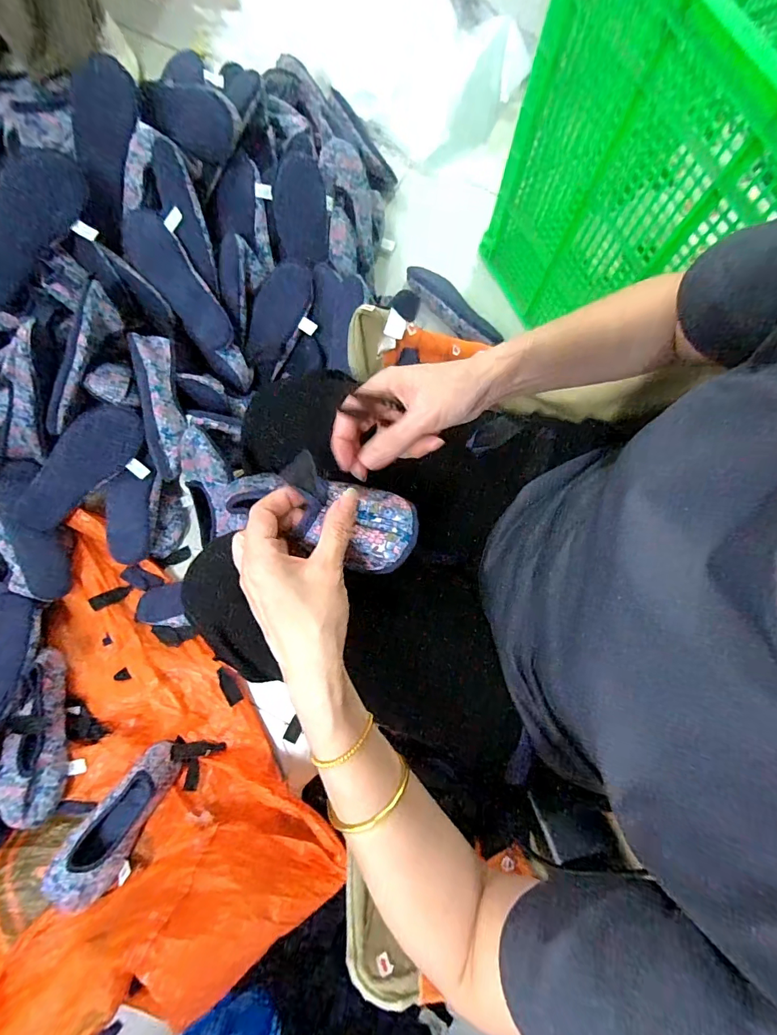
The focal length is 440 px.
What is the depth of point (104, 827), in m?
0.645
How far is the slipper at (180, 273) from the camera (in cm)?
77.9
